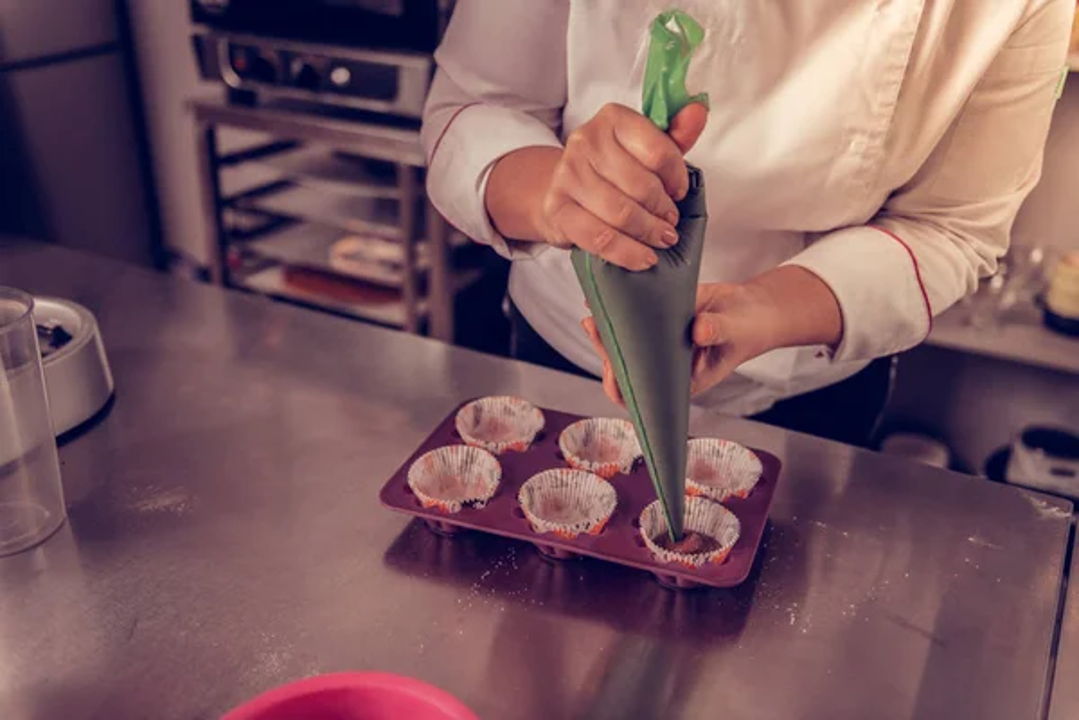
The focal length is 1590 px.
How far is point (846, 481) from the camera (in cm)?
119.5
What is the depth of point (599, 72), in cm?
128.0
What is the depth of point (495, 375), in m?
1.333
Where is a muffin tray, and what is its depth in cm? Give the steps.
Pixel: (585, 544)
Edge pixels: (391, 479), (757, 540)
Size in pixels = √((757 − 391)² + (540 − 479)²) = 371 px
Actual size ≈ 25.8 cm
Distance from the camera = focal length × actual size ÷ size in pixels = 1590 × 25.8 ÷ 371 = 110.6 cm
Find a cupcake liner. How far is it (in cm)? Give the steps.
Pixel: (695, 522)
Edge pixels: (641, 531), (740, 531)
Size in pixels = 740 − 641 = 99 px
Actual size ≈ 6.8 cm
Distance from the camera = focal length × actual size ÷ size in pixels = 1590 × 6.8 ÷ 99 = 109.2 cm
